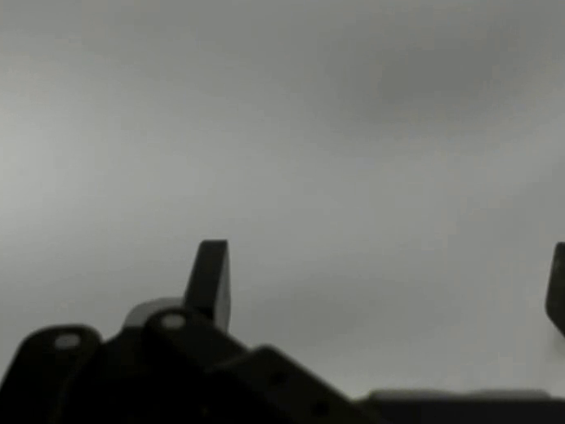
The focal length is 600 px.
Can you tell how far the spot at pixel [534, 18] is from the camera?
25.6 centimetres
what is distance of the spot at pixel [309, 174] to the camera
30.2 centimetres
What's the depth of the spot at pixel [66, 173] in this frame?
31.6 centimetres
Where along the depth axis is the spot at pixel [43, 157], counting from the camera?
31.2 centimetres
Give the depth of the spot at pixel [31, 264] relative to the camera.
34.7 centimetres
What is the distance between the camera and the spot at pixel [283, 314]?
34.6 centimetres
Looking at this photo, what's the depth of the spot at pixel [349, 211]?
31.0 centimetres
